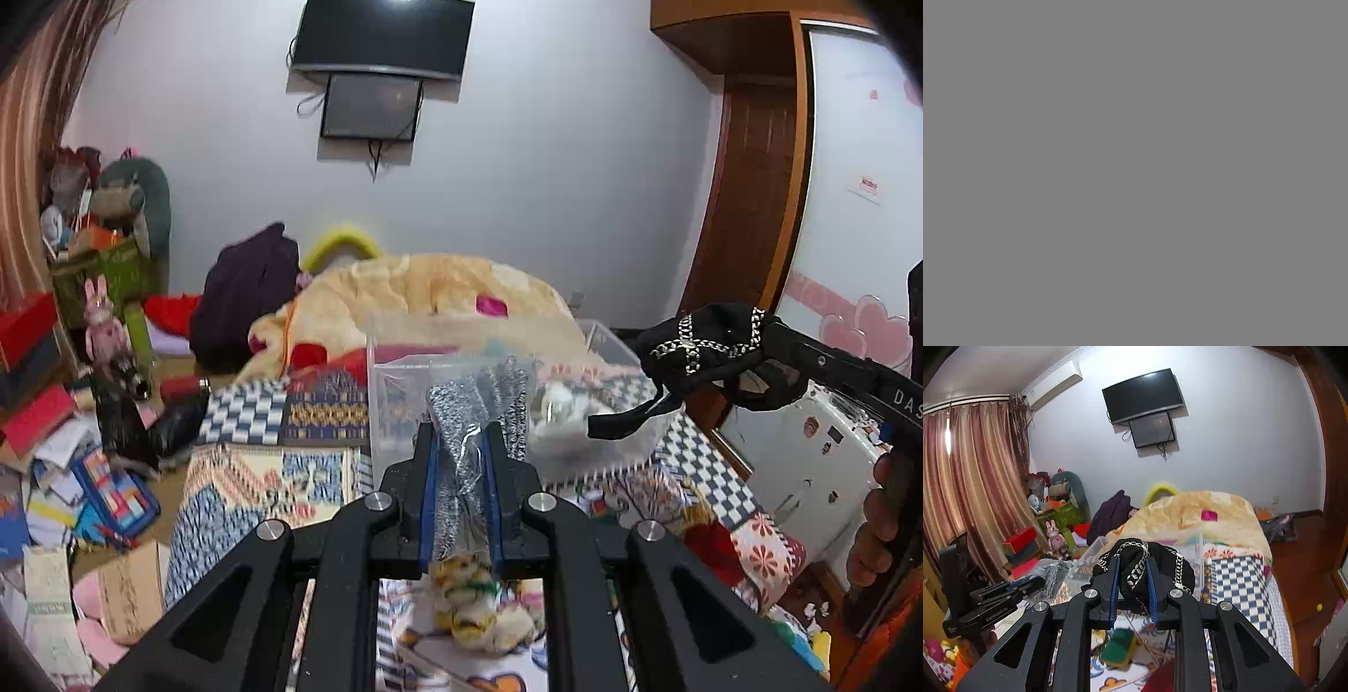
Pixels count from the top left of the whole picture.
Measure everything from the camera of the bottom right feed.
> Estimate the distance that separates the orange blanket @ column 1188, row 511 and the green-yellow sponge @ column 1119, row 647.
Approx. 73.0 cm.
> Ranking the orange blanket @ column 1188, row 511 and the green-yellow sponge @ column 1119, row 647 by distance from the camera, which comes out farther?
The orange blanket.
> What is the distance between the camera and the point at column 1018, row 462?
Approx. 172.4 cm.
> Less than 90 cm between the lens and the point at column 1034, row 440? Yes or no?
No.
